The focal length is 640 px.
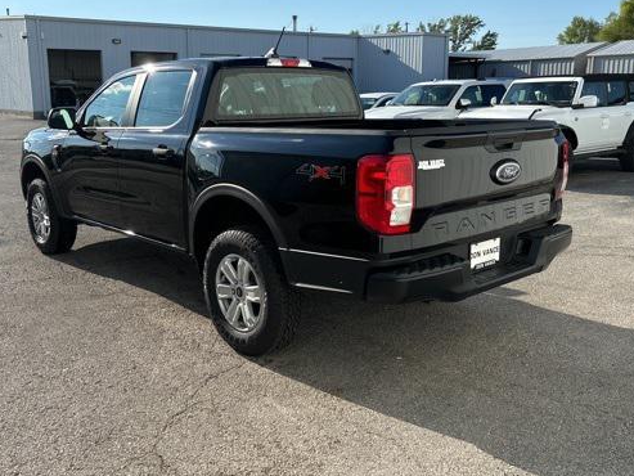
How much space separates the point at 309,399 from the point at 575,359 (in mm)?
1726

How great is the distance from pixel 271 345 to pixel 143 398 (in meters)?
0.83

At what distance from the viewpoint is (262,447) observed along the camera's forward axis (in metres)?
3.09

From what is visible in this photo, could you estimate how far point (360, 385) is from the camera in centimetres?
376

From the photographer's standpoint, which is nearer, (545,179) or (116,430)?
(116,430)

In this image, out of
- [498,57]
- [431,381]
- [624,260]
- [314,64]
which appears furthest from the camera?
[498,57]

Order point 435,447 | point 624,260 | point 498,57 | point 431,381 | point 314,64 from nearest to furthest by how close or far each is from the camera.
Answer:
1. point 435,447
2. point 431,381
3. point 314,64
4. point 624,260
5. point 498,57

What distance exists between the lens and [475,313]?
4924 millimetres

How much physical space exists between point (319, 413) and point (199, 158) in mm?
1847

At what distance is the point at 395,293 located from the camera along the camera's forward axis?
3311mm

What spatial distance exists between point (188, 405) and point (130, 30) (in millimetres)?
32910

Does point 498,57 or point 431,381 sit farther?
point 498,57

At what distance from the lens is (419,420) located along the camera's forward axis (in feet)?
11.0

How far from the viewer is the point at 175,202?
4.58 meters

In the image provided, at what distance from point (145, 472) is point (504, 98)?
1071 cm

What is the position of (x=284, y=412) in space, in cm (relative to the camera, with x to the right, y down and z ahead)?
(-17, 92, 343)

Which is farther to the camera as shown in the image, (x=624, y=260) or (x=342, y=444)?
(x=624, y=260)

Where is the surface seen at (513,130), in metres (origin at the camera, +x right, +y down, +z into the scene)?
(1.18, -0.65, 3.92)

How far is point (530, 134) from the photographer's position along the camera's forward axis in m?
4.07

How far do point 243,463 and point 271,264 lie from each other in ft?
3.99

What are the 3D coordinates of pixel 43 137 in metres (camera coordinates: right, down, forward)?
(-2.77, -1.02, 6.30)

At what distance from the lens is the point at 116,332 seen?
14.8 feet

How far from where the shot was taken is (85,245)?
7083 mm
